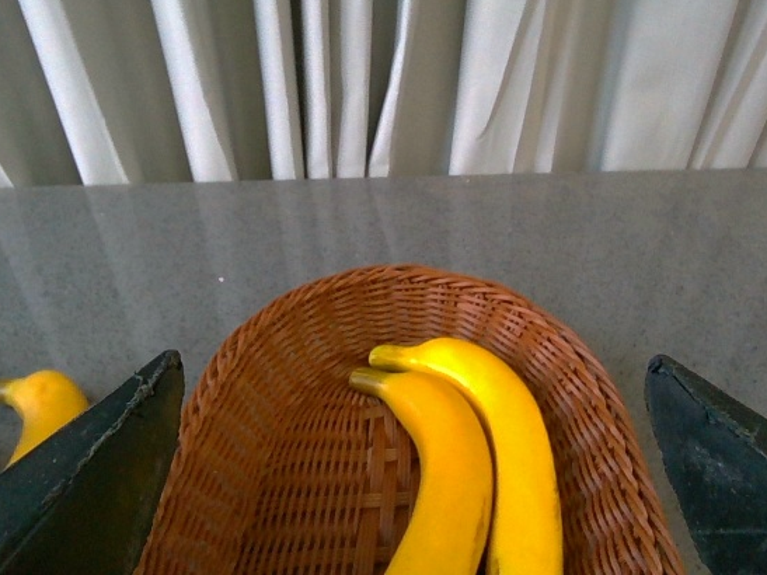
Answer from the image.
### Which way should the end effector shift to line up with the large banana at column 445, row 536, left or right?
right

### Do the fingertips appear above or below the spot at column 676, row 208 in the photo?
below

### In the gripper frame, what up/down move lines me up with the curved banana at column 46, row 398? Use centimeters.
19.4 down

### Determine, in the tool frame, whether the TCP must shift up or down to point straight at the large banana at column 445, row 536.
down

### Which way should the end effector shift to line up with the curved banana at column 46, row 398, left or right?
left

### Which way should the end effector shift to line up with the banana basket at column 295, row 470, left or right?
left

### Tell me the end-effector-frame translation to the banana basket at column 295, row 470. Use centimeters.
5.2 left, 21.3 down, 14.5 forward

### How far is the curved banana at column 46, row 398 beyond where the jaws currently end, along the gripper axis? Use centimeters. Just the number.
18.2

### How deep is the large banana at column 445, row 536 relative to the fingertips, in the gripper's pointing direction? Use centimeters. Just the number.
7.4

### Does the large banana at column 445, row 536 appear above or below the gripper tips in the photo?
below

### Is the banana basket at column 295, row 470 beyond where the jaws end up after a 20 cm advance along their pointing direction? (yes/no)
no

